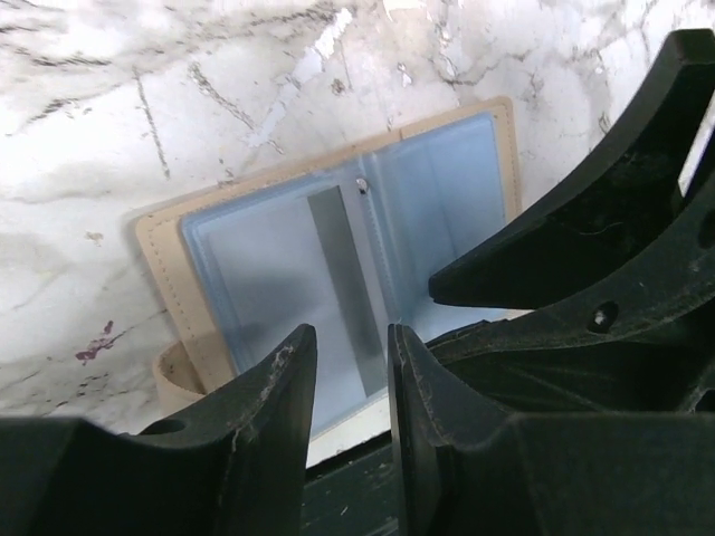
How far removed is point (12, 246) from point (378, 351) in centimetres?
12.9

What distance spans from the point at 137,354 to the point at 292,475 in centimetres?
8.0

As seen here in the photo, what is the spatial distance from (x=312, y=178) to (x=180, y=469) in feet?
0.456

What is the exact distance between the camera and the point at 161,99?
0.476 feet

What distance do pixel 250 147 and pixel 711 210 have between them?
12.9 centimetres

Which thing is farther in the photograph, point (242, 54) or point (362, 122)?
point (362, 122)

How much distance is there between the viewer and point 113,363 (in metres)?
0.152

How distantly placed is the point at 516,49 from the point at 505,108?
3.1 centimetres

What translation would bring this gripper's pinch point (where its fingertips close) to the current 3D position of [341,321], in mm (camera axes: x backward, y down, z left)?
(-42, 0, 5)

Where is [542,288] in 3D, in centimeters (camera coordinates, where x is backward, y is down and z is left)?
(-18.0, 0.8, -7.0)

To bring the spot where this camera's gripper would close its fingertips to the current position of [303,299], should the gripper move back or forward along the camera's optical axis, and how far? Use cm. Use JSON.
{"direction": "forward", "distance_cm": 3.3}

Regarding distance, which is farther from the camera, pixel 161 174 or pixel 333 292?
pixel 333 292

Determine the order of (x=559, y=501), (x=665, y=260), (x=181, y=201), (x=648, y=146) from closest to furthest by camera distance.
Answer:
(x=559, y=501) → (x=665, y=260) → (x=648, y=146) → (x=181, y=201)

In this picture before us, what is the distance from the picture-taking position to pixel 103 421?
0.154 metres

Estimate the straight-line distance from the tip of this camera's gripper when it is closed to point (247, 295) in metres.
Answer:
0.044

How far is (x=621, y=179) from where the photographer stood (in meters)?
0.141

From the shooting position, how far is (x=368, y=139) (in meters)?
0.184

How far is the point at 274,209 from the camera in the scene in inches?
6.68

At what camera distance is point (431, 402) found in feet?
0.277

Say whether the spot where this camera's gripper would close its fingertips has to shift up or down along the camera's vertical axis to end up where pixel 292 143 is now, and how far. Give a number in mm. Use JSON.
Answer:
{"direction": "up", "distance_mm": 64}

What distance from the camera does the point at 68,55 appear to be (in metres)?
0.132

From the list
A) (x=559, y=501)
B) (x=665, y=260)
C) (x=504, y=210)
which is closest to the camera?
(x=559, y=501)

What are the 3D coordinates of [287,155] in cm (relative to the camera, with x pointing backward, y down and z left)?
(-16.8, -3.9, 2.4)

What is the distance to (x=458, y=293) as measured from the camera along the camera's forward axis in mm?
195

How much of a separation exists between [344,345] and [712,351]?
12.3 cm

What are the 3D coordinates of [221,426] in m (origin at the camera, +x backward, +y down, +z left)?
(-0.073, 0.024, 0.020)

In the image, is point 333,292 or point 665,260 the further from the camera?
point 333,292
